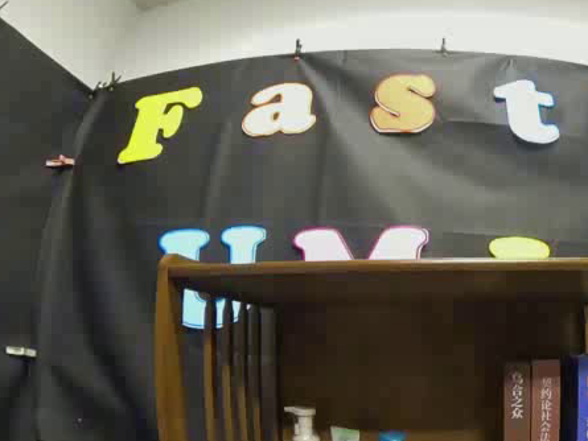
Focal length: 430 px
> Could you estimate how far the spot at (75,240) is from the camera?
Looks like 1.37 m.
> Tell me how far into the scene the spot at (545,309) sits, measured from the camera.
Approximately 0.60 m.
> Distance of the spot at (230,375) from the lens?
About 0.53 m from the camera.
